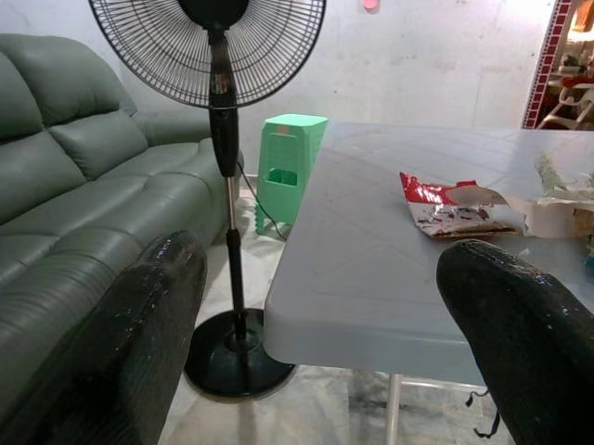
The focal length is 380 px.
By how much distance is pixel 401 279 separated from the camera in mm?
325

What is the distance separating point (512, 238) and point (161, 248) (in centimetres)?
39.7

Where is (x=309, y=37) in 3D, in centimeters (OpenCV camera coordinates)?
(2.0, -37.1, 74.9)

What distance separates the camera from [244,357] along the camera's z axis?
117.6 centimetres

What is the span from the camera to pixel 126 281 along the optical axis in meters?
0.072

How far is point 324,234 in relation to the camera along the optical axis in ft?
1.306

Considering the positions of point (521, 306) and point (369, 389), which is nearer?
point (521, 306)

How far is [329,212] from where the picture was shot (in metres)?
0.448

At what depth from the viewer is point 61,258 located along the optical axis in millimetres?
923

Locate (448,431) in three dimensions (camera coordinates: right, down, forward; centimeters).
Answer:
(38.6, 54.0, 96.7)

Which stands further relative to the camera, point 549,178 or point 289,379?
point 289,379

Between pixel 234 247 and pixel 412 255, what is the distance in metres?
0.729

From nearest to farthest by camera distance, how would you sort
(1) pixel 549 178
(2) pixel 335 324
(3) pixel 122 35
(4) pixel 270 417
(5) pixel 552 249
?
(2) pixel 335 324
(5) pixel 552 249
(1) pixel 549 178
(3) pixel 122 35
(4) pixel 270 417

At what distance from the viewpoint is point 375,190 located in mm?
521

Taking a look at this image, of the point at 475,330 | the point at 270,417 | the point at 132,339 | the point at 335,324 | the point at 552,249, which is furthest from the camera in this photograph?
the point at 270,417

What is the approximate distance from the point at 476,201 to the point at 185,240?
400 millimetres

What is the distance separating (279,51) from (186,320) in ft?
2.550

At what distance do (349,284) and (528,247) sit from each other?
20.1cm

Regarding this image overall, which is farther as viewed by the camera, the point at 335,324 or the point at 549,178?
the point at 549,178

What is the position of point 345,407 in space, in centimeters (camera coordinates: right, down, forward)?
(12.7, 51.0, 103.4)

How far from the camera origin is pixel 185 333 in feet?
0.285

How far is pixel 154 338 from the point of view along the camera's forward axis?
6.8 cm

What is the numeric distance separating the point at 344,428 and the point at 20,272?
90.5 centimetres
